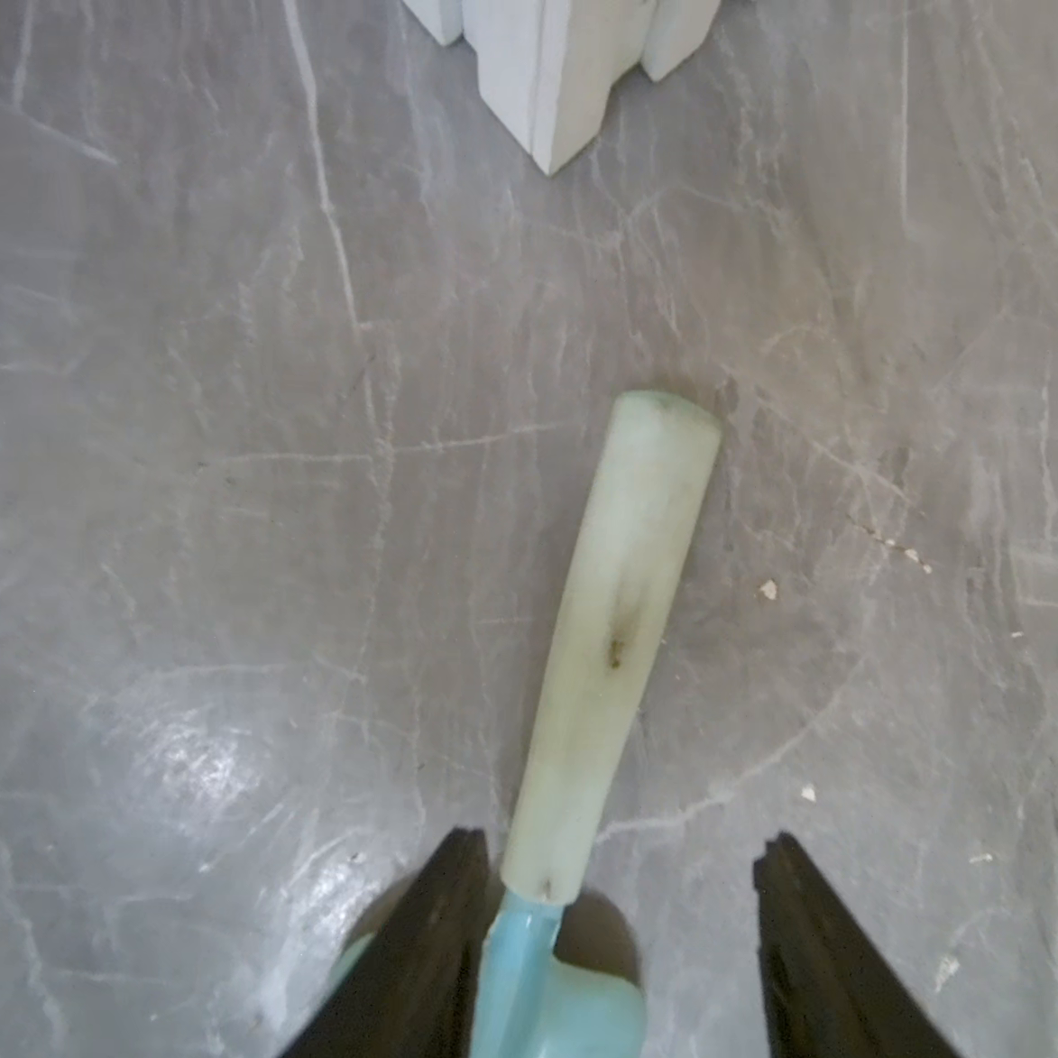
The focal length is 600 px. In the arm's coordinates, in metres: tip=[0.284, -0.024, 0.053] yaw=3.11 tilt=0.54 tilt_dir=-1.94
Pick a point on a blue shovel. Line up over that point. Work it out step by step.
Blue shovel: pixel (614, 600)
Spot straight below the gripper: (580, 791)
Offset right in the image ~ 0.007 m
Offset up in the image ~ 0.037 m
Image right, in the arm's axes = (cos(yaw), sin(yaw)) = (cos(3.11), sin(3.11)) = (-1.000, 0.032)
Image up, in the arm's axes = (-sin(yaw), cos(yaw)) = (-0.032, -1.000)
Move = offset right * image right + offset up * image up = 0.007 * (-1.000, 0.032) + 0.037 * (-0.032, -1.000) = (-0.008, -0.037) m
Target = tip + move = (0.284, -0.024) + (-0.008, -0.037) = (0.276, -0.061) m
Distance to move = sqrt((-0.008)**2 + (-0.037)**2) = 0.038 m
Lined up to begin with (within 0.02 m)? 0.038 >= 0.02, so no
